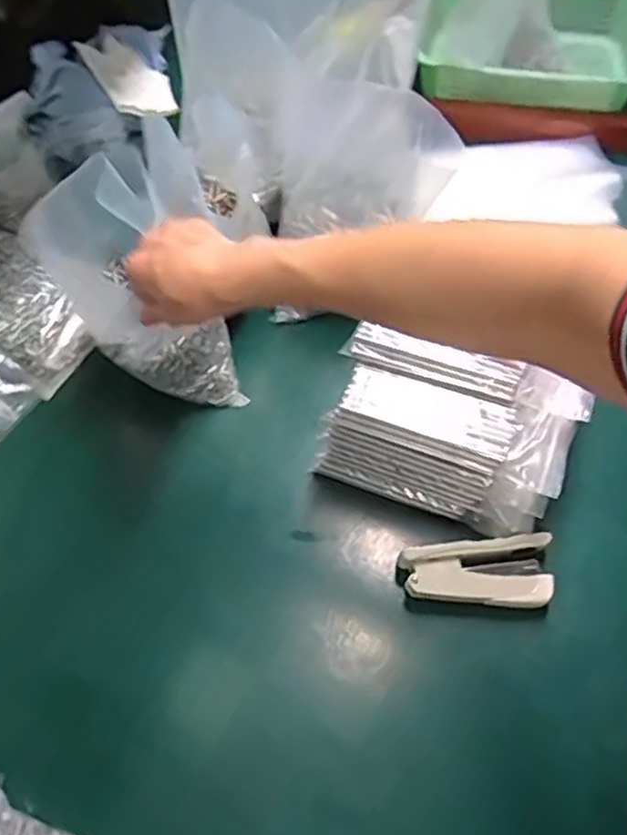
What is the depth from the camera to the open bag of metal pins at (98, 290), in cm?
62.8
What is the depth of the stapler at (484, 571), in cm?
56.5
